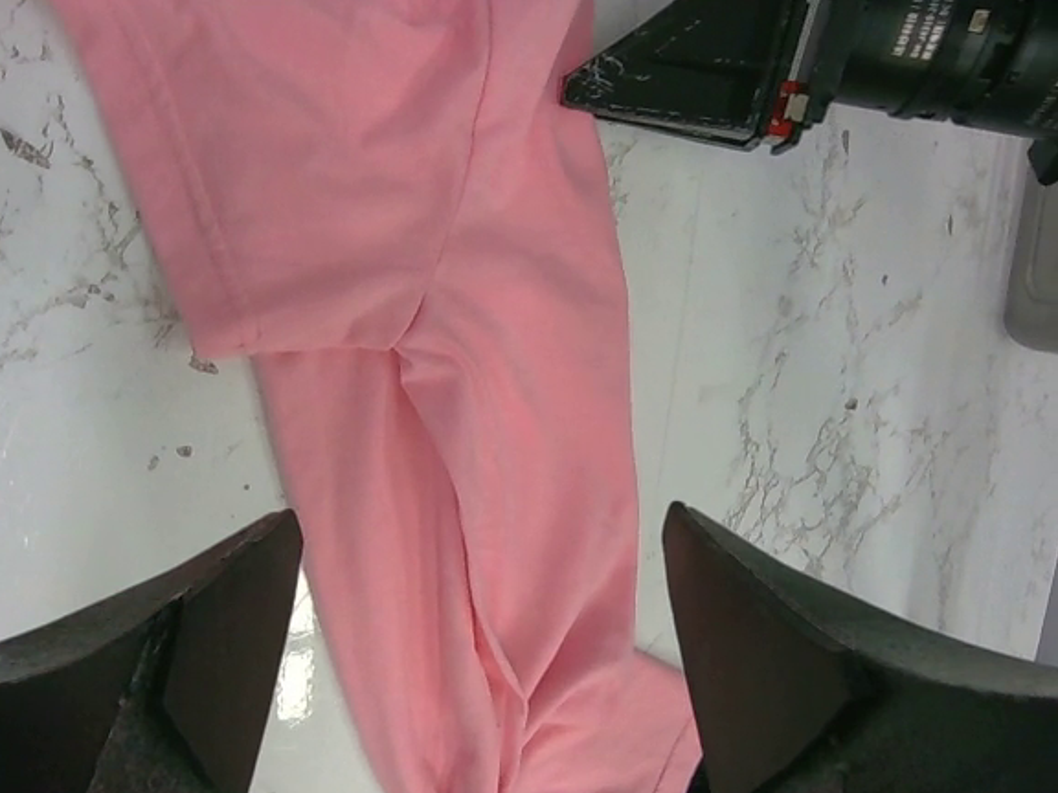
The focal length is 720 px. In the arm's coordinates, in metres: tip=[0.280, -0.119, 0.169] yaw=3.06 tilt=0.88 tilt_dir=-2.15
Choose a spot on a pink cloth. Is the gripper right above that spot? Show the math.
Pink cloth: pixel (371, 191)
Where the gripper would land: (285, 435)
Error right in the image ~ 0.037 m
Error up in the image ~ 0.096 m
Image right, in the arm's axes = (cos(yaw), sin(yaw)) = (cos(3.06), sin(3.06)) = (-0.997, 0.082)
Image up, in the arm's axes = (-sin(yaw), cos(yaw)) = (-0.082, -0.997)
Move = error right * image right + error up * image up = 0.037 * (-0.997, 0.082) + 0.096 * (-0.082, -0.997) = (-0.045, -0.093) m
Goal = tip + move = (0.280, -0.119) + (-0.045, -0.093) = (0.235, -0.212) m
Length of the move = sqrt((-0.045)**2 + (-0.093)**2) = 0.103 m
Lined up (within 0.02 m)? 0.103 >= 0.02, so no
